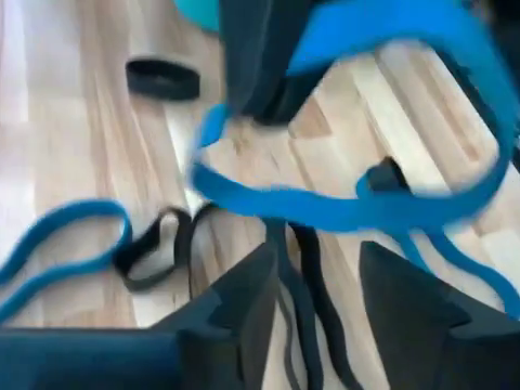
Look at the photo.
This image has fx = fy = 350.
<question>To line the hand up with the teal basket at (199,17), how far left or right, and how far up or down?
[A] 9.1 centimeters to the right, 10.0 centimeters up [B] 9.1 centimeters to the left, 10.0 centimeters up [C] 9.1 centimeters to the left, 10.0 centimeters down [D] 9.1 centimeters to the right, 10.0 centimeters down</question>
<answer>B</answer>
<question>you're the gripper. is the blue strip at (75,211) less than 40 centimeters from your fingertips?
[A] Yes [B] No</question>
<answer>A</answer>
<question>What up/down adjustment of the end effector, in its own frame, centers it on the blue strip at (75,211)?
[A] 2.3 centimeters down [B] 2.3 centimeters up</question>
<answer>A</answer>
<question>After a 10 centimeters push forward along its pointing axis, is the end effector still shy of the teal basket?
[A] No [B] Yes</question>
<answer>B</answer>
